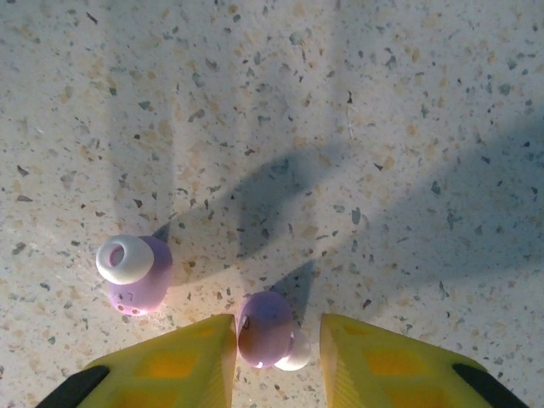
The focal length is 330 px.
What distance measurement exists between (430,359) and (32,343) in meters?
0.108

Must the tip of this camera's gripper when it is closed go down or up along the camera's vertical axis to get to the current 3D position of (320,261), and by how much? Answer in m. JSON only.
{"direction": "up", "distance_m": 0.018}

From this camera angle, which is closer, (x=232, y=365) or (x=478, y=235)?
(x=232, y=365)

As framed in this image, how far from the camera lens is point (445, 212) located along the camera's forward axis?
104mm

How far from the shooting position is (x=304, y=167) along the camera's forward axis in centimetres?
9.7

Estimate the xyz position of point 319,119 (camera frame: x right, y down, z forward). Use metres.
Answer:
(0.013, -0.025, 0.094)

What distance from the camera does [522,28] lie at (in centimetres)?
9.5

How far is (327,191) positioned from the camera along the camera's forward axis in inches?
3.88

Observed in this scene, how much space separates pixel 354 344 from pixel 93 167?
0.263 feet

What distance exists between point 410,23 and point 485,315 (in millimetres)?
97

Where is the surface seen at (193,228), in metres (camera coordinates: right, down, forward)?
(-0.023, 0.006, 0.097)

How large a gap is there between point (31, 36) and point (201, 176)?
54mm

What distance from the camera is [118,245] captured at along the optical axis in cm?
7.8

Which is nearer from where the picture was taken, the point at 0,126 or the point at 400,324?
the point at 0,126

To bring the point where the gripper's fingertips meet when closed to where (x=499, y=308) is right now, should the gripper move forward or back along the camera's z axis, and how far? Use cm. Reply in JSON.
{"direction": "forward", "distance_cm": 2.0}

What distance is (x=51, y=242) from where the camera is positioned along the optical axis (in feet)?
0.306

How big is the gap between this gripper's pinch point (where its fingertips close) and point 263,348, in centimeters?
0.6

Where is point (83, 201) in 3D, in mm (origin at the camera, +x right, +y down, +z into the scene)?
(-53, -2, 92)

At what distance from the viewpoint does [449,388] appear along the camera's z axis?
0.056 meters

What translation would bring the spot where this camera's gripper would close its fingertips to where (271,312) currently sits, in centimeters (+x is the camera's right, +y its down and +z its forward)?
(-0.2, -0.5, -0.1)

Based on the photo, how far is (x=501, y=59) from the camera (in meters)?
0.096

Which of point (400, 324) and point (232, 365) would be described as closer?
point (232, 365)

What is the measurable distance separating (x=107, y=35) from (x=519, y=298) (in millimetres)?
150

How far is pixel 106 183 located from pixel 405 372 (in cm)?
8.8

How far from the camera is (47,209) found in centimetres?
9.1
